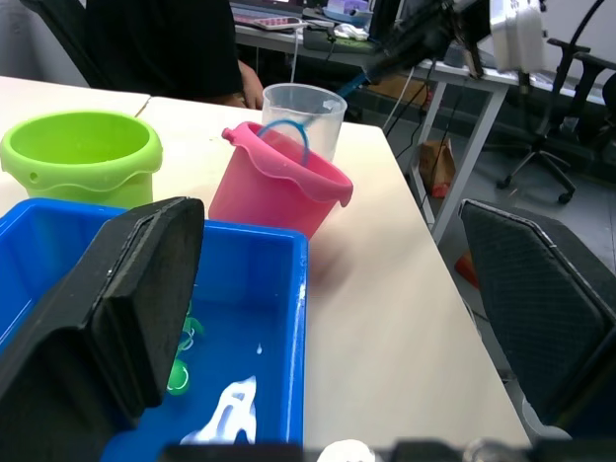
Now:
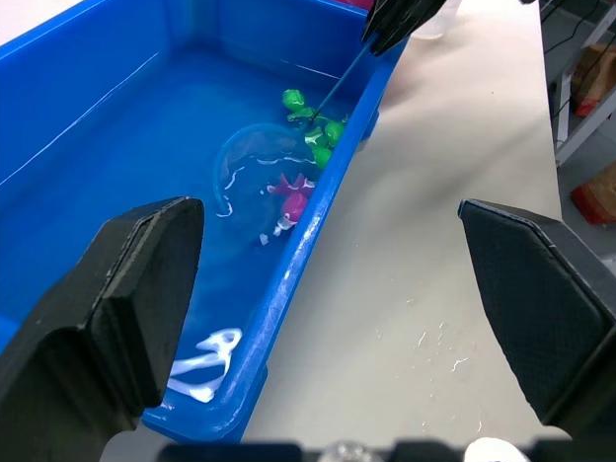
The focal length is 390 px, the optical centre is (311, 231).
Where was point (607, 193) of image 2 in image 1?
hidden
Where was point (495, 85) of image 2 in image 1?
[366, 217]
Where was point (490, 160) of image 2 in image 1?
[385, 293]
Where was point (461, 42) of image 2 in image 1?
hidden
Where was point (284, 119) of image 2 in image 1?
hidden
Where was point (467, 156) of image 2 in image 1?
[364, 296]
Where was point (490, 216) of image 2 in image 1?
on the gripper
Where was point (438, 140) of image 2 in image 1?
[334, 288]
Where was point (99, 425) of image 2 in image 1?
on the gripper
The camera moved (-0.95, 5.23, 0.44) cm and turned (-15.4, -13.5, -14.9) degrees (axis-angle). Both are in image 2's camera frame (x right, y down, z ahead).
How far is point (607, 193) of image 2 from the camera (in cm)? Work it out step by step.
Match in image 1: hidden, so can't triangulate
Estimated depth ≈ 95.9 cm
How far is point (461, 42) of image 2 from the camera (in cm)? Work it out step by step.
Match in image 1: hidden, so can't triangulate
Estimated depth ≈ 44.3 cm
